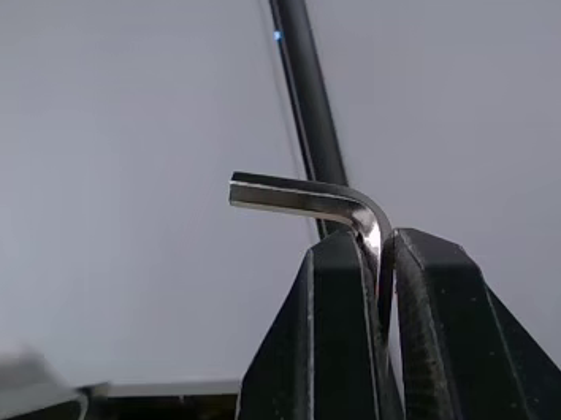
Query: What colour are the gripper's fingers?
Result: Black or very dark grey
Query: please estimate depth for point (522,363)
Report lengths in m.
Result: Roughly 0.064 m.
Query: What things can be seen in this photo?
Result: A bent metal hex key, two gripper fingers, a dark rod-like object and a pale flat surface are in view.
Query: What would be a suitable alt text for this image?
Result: A robot gripper pinches an L-shaped metal key in front of a plain pale surface.
